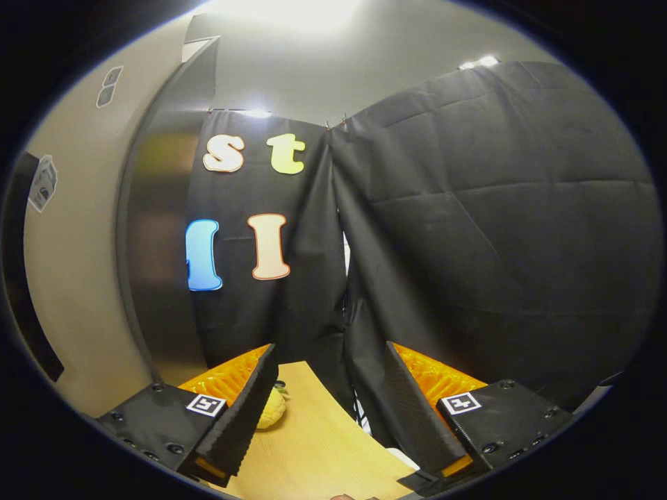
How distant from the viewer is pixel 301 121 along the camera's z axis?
1001 mm

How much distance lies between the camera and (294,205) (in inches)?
36.85

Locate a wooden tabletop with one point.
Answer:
[315, 444]

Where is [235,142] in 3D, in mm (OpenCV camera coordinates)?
(-424, -537, 788)

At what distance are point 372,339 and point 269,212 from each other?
0.710m

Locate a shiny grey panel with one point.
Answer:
(159, 243)

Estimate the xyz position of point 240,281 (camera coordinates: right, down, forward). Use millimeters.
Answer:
(-365, 139, 803)

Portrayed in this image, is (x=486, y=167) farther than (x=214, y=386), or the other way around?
(x=486, y=167)

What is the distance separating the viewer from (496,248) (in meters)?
0.419

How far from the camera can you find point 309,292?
35.90 inches

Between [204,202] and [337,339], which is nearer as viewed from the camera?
[204,202]

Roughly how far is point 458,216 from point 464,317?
30.1 cm

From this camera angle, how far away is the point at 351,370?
837 mm

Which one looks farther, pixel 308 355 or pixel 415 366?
pixel 308 355

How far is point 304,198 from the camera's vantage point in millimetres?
961

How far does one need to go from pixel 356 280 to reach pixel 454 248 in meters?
0.461

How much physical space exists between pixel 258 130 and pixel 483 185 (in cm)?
94.9

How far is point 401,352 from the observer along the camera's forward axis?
4.84 inches

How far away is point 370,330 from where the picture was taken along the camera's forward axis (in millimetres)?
808
